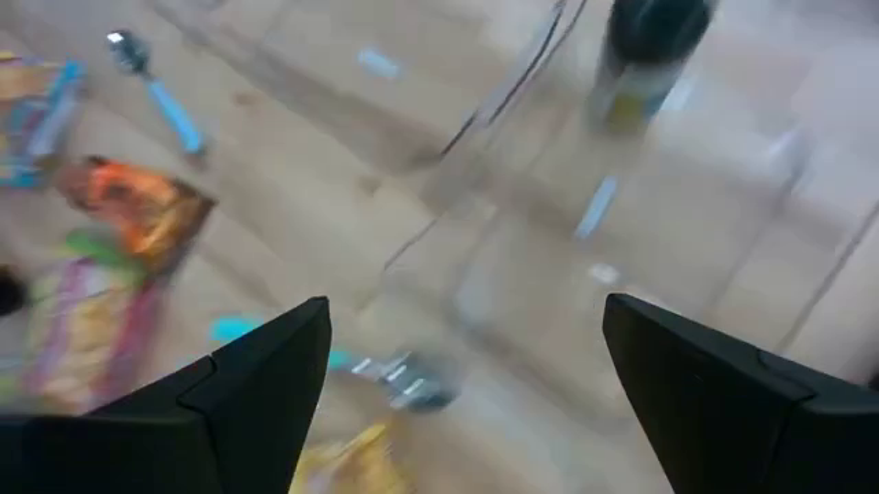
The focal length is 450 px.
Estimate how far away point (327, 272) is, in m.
0.34
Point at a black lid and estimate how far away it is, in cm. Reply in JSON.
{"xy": [657, 28], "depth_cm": 20.3}
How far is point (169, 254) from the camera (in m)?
0.37
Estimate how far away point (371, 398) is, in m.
0.32
